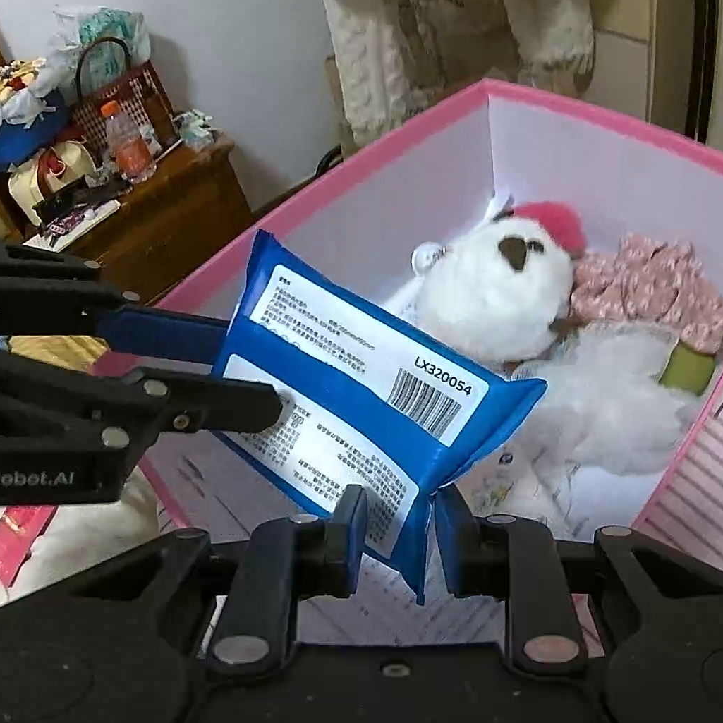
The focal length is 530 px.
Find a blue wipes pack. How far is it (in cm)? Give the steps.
Location: (385, 411)
Endpoints: (291, 497), (397, 318)
Apparent size = sqrt((397 - 291)^2 + (497 - 318)^2) = 208 px
Real size ≈ 6.9 cm
Depth = focal length * real size / apparent size = 530 * 6.9 / 208 = 17.6 cm
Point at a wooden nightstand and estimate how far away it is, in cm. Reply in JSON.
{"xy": [189, 210], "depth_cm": 89.8}
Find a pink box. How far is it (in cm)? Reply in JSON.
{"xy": [628, 175], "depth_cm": 25.8}
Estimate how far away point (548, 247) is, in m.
0.243
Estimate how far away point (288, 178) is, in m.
1.395
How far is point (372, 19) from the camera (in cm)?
68.4
